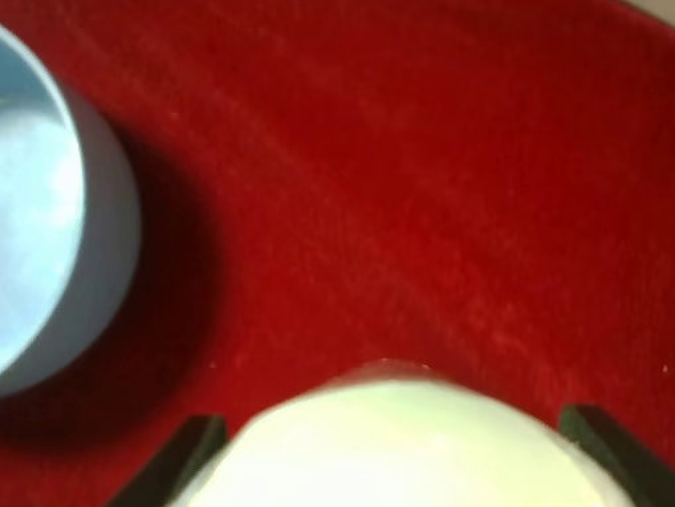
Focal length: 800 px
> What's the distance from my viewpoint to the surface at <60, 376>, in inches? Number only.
10.1
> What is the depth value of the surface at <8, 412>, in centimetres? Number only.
25.9
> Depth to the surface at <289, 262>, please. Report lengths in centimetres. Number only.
24.9
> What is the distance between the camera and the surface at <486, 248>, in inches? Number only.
9.4
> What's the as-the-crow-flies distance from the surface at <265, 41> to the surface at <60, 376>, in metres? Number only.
0.125
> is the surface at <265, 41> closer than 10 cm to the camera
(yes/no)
No.
